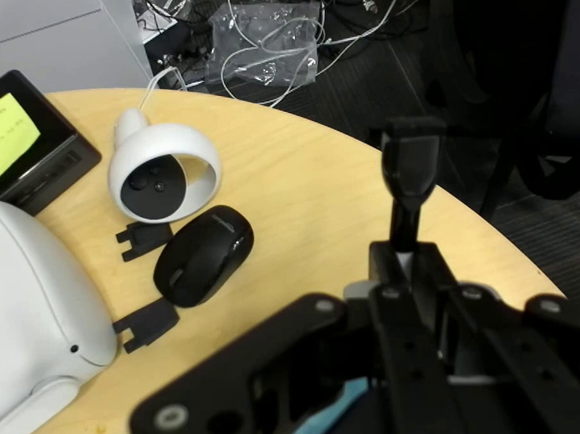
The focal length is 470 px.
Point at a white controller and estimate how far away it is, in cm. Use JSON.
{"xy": [166, 172], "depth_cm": 42.2}
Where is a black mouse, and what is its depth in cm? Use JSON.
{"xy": [204, 255], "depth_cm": 38.7}
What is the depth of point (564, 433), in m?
0.072
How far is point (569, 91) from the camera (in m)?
0.580
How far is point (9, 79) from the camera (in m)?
0.441
